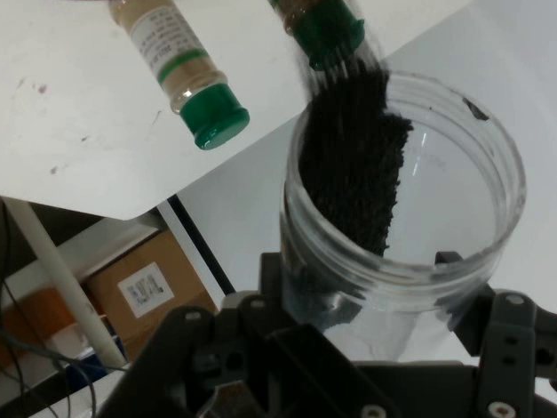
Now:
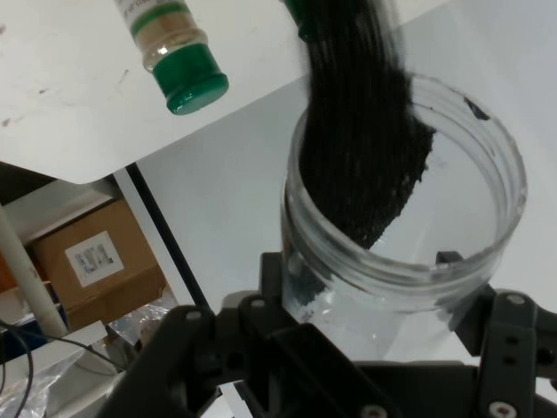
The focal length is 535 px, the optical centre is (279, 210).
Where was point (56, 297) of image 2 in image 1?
[113, 329]
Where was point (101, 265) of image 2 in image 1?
[152, 295]
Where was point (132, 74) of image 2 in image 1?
[164, 115]
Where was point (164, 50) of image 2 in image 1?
[189, 93]
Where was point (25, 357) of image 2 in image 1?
[87, 388]
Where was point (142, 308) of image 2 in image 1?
hidden
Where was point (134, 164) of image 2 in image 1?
[175, 196]
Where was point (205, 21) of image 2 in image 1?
[227, 58]
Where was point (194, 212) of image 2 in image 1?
[235, 236]
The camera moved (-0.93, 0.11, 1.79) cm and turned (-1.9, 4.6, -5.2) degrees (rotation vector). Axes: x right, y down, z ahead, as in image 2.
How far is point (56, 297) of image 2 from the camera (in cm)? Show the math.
Match in image 1: (113, 329)
Lens distortion: small
With the camera's turn undone = (113, 329) rotated by (1.9, -4.6, 5.2) degrees = (56, 296)
Parallax in y = 296 - 297 = -1 px, too small to triangulate
Depth: about 122.9 cm
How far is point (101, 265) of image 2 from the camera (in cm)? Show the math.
Match in image 1: (152, 295)
Lens distortion: small
With the camera's turn undone = (152, 295) rotated by (1.9, -4.6, 5.2) degrees = (100, 265)
Parallax in x = 100 - 101 = -1 px, too small to triangulate
Depth: about 121.1 cm
